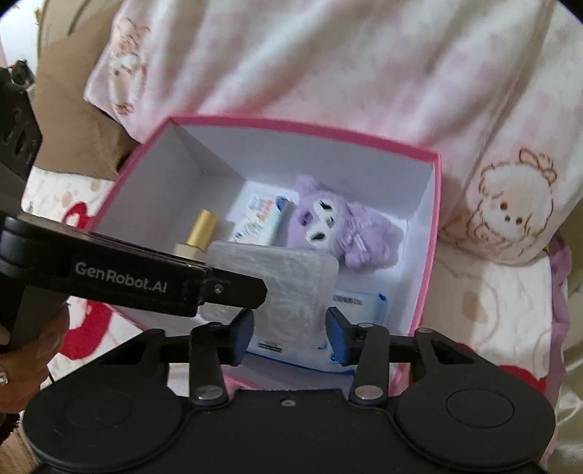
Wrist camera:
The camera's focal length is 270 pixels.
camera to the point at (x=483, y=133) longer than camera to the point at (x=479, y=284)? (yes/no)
No

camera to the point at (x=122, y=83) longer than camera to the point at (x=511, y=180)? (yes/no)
Yes

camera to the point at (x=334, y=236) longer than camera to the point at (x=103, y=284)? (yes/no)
Yes

